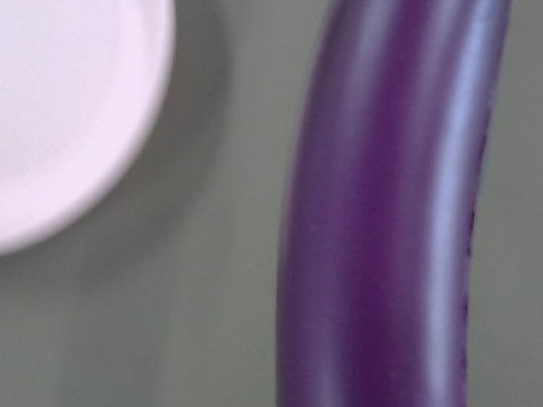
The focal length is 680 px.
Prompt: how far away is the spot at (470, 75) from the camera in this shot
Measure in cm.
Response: Approximately 12.3 cm.

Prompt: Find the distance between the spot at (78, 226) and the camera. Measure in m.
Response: It's roughly 0.345 m from the lens.

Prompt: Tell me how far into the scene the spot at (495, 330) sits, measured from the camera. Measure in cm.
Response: Estimated at 30.1 cm.

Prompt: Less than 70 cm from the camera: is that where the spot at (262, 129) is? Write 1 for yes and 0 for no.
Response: 1

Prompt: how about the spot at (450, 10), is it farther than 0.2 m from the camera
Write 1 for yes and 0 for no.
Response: 0

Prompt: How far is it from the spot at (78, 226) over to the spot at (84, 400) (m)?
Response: The distance is about 0.084 m.

